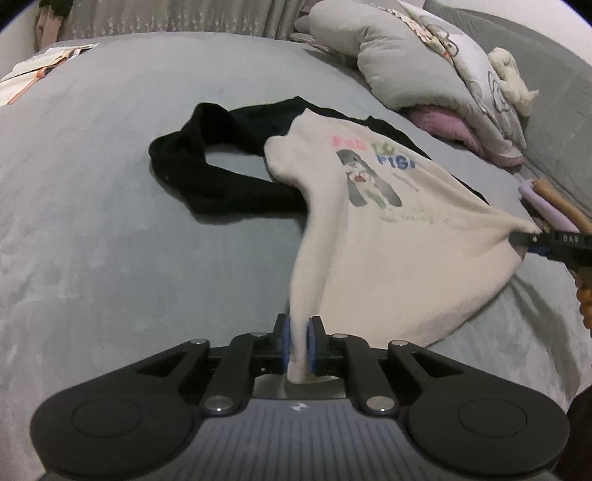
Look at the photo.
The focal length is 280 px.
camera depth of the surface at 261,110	37.3cm
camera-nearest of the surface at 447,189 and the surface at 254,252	the surface at 254,252
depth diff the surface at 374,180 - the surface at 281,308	11.7cm
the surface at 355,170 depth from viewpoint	31.7cm
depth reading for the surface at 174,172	22.9cm
